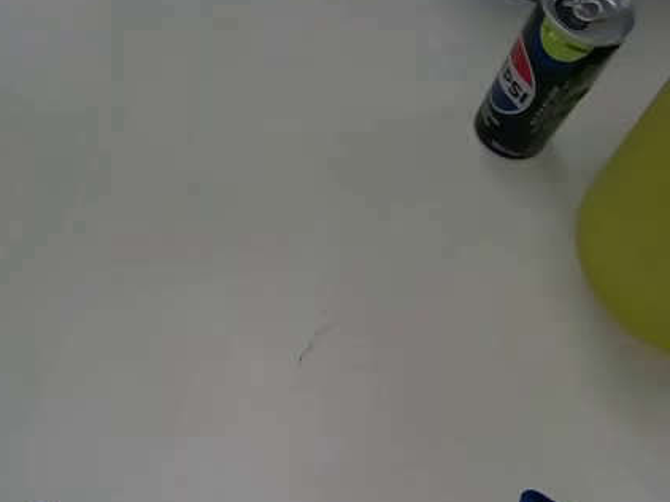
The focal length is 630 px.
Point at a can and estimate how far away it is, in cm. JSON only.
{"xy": [573, 26], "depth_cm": 32.7}
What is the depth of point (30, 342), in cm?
32.8
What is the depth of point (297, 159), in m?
0.396
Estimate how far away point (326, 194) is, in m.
0.390
